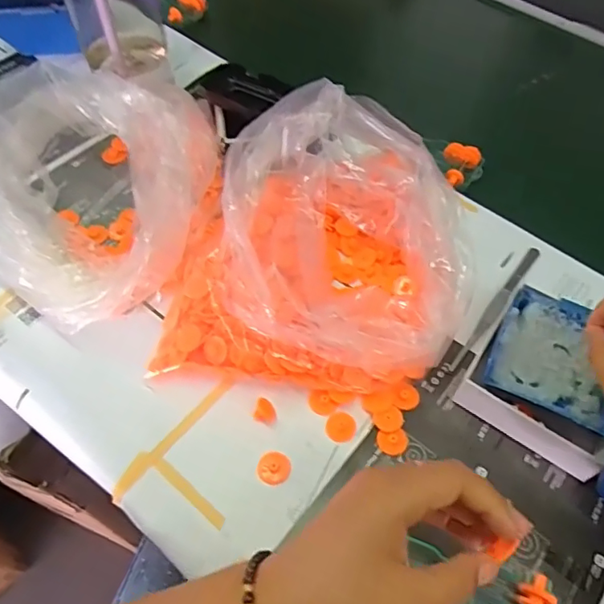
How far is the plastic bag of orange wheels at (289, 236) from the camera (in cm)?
42.4
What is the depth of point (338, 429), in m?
0.388
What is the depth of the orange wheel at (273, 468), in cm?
37.4
